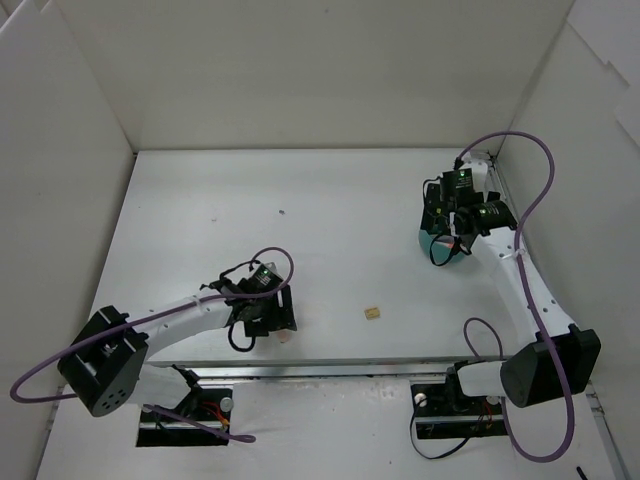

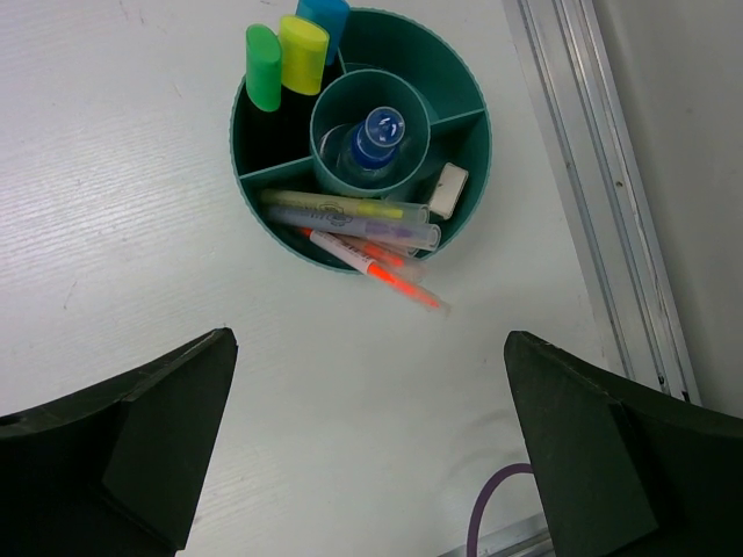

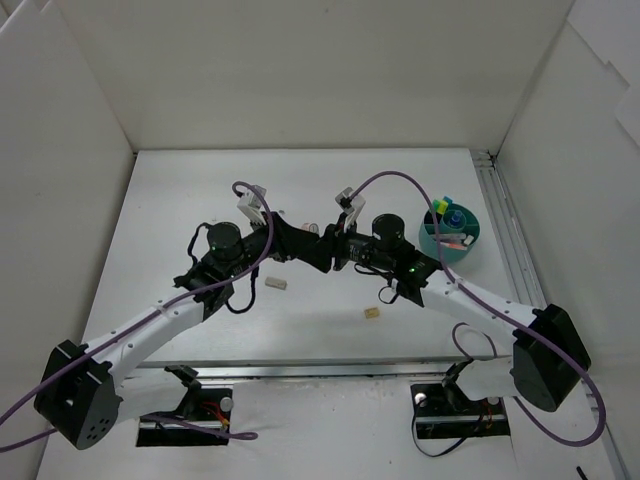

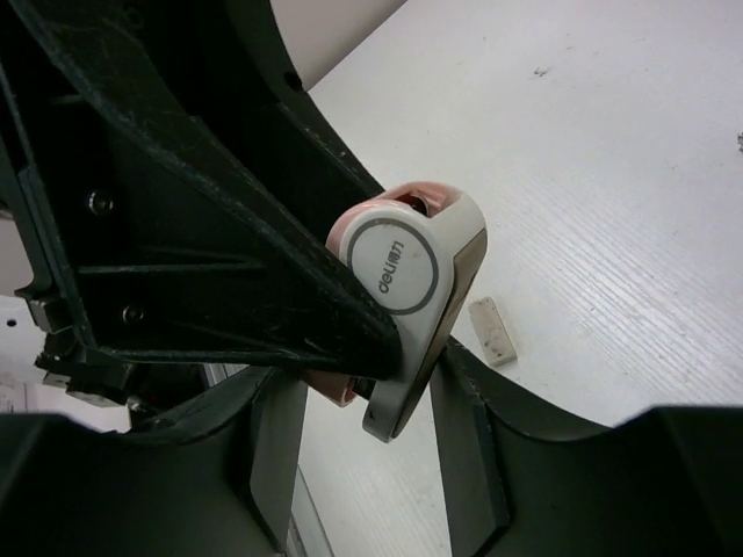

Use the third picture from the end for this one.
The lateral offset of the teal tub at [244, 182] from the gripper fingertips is 68 millimetres to the left.
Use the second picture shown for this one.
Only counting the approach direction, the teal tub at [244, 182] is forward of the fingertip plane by 120 millimetres.
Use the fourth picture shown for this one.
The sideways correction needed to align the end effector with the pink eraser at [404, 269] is 7 millimetres to the right.
